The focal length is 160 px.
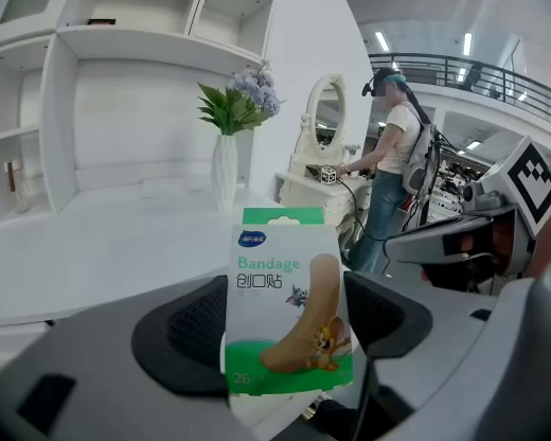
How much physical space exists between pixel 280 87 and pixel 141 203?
3.073 feet

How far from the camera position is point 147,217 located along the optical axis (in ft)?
1.18

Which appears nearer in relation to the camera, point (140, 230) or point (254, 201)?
point (140, 230)

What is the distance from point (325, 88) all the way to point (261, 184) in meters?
0.97

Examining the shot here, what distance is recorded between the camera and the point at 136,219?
34.0cm

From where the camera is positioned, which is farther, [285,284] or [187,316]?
[285,284]

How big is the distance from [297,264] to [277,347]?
0.152 ft

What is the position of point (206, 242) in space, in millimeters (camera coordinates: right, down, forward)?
(-146, 48, 327)

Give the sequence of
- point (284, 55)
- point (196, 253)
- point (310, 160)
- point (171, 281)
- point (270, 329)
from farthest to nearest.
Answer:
point (310, 160), point (284, 55), point (196, 253), point (171, 281), point (270, 329)

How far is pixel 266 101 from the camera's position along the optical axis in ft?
1.04

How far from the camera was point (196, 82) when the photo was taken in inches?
19.81

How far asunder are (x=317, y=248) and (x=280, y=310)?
0.04 meters

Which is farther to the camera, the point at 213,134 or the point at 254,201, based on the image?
the point at 213,134

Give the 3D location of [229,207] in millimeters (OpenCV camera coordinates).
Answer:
(-140, -39, 474)

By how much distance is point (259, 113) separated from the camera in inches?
13.07

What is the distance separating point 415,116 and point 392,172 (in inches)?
15.59

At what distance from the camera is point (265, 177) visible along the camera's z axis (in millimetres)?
1017

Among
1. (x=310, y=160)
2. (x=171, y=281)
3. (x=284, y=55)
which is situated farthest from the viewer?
(x=310, y=160)

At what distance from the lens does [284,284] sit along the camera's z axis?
0.09 m

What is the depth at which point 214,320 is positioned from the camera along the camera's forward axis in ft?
0.24

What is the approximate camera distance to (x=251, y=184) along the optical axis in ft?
2.22

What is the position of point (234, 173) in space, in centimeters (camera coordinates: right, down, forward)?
(-11.6, -13.1, 43.0)

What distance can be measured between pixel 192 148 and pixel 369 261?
4.485 feet
